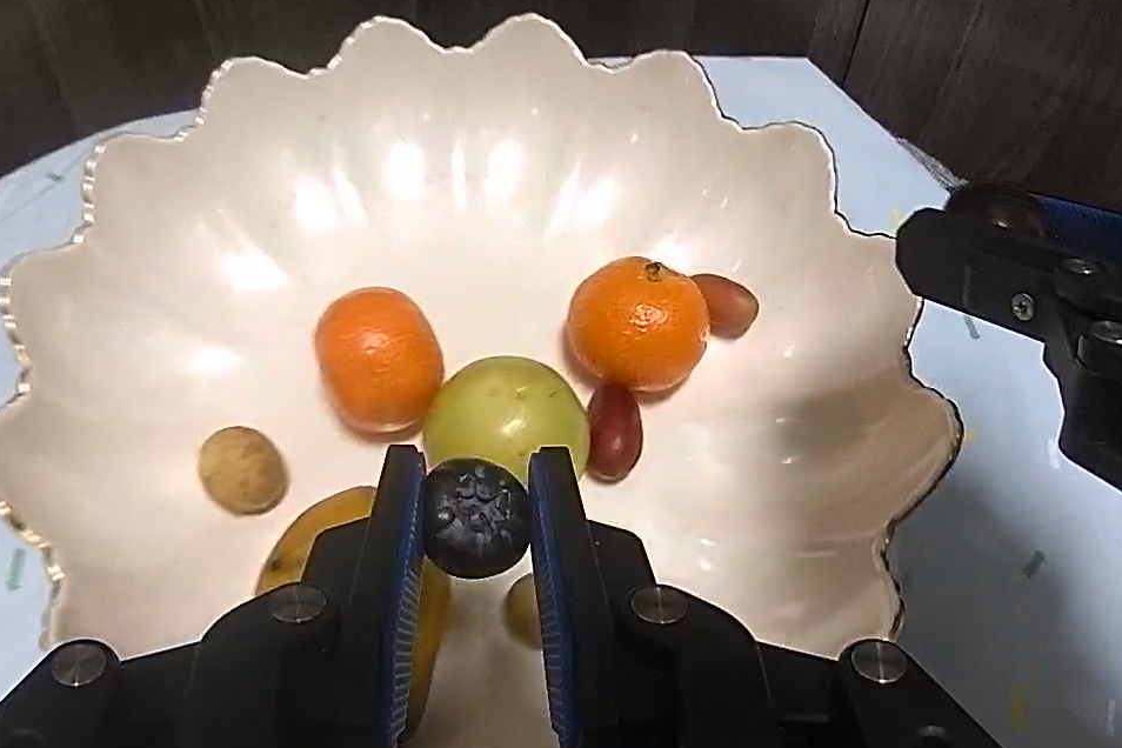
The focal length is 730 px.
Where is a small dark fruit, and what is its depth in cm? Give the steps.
Location: (474, 506)
Opposite edges: (476, 459), (476, 578)
Size in the image = 578 - 459 = 119 px
Physical size ≈ 2.0 cm
Depth = focal length × physical size / size in the image = 730 × 2.0 / 119 = 12.3 cm
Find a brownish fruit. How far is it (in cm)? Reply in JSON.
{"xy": [729, 305], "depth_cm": 23.9}
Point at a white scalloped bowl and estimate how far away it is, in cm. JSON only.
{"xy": [481, 178], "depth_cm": 29.1}
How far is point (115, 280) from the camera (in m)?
0.223
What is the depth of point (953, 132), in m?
0.369
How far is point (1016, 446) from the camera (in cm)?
21.9
